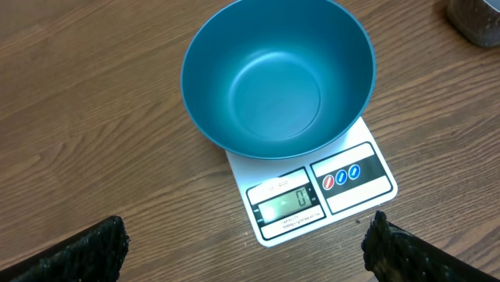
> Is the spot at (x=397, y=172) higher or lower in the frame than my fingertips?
Higher.
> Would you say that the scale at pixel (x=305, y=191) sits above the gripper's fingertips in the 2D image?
Yes.
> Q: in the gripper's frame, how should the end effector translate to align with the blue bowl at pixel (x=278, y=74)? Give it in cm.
3.2 cm to the right, then 1.4 cm up.
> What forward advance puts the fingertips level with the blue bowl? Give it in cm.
22.3 cm.
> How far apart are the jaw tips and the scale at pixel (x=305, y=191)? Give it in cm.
17.9 cm.
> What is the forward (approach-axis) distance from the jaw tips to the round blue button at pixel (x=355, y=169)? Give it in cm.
15.3 cm.
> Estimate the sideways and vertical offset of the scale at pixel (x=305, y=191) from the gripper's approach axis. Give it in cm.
5.7 cm to the right, then 9.1 cm down.
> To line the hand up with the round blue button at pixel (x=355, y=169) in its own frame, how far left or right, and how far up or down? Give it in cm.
10.9 cm to the right, then 7.0 cm down.
